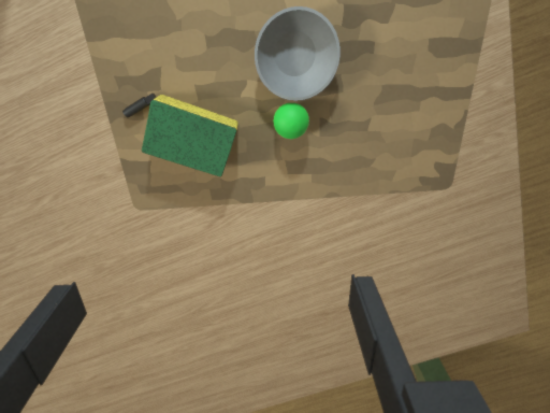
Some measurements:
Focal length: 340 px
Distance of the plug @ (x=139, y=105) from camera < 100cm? Yes
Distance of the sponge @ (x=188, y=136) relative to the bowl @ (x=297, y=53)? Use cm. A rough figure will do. 16cm
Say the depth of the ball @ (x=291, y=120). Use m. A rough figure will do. 0.39m
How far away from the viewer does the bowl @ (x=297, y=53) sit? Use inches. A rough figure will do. 15in
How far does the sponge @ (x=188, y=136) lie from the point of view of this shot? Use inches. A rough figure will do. 15in
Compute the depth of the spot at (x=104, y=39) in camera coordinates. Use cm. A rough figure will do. 38cm
